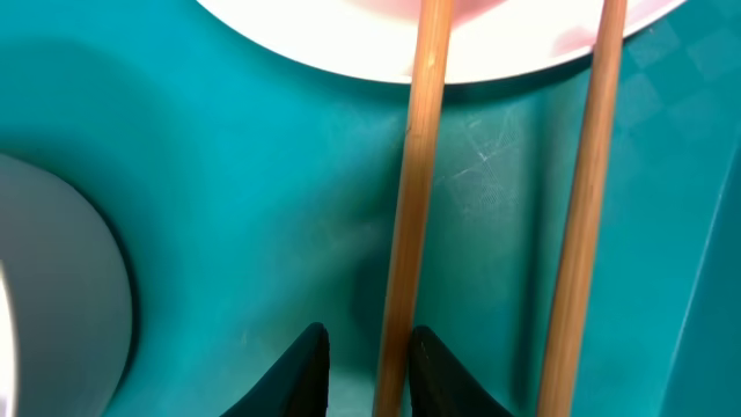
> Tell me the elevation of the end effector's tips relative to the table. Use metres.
The tips are 0.019 metres up.
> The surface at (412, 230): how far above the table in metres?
It's 0.022 metres up.
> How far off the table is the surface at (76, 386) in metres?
It's 0.028 metres up.
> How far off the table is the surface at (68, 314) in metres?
Its height is 0.032 metres.
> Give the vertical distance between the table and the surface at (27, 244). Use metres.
Its height is 0.038 metres.
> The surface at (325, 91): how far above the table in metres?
It's 0.000 metres up.
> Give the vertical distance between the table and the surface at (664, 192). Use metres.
It's 0.000 metres up.
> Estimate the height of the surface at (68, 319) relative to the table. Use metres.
It's 0.032 metres up.
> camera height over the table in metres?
It's 0.114 metres up.
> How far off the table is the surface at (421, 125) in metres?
It's 0.024 metres up.
